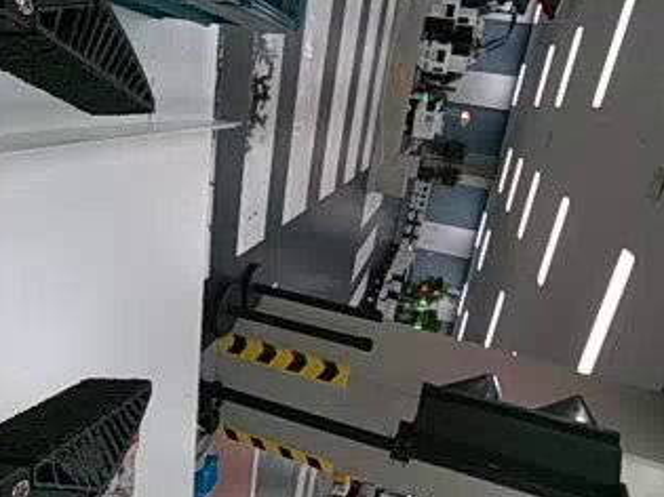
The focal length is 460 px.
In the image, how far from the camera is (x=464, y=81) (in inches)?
563.45

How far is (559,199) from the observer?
254.10 inches

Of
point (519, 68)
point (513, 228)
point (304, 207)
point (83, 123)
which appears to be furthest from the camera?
point (519, 68)

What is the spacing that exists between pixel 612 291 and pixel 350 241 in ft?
11.11

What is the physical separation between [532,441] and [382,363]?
118.3cm

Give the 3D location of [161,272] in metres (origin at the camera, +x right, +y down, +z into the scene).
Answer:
(-0.223, 0.032, 0.594)

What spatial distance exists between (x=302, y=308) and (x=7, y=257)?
3049mm

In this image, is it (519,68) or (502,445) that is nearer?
(502,445)

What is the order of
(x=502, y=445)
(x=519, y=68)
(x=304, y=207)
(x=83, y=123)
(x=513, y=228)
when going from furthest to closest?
1. (x=519, y=68)
2. (x=513, y=228)
3. (x=304, y=207)
4. (x=502, y=445)
5. (x=83, y=123)

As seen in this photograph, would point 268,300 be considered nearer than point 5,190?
No

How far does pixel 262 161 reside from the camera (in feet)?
9.10

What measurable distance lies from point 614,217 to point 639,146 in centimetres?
67.6

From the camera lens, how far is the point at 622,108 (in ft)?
15.61

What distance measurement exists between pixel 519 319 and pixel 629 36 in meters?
4.00

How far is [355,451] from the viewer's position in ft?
8.77

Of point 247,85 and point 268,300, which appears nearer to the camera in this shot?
point 247,85

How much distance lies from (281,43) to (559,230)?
15.851 ft

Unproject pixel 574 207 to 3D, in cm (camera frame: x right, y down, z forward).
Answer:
(297.8, -50.7, 563.8)

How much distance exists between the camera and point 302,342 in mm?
2828

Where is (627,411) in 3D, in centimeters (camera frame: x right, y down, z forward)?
(168.8, 93.7, 262.4)

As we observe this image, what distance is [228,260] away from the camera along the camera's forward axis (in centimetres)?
263.4

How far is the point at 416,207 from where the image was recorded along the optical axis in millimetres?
15349

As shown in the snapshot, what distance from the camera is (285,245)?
3.60 metres
